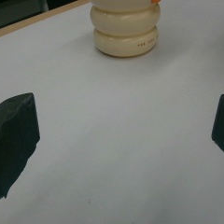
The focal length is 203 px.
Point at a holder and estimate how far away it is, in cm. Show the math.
Pixel: (125, 28)
Endpoints: (94, 28), (157, 28)
Size in pixels = 157 - 94 = 63 px
True size ~ 9.3 cm
Depth = focal length * true size / size in pixels = 203 * 9.3 / 63 = 30.0 cm
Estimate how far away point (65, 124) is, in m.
0.219
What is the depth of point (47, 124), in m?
0.220
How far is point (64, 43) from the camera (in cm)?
36.3
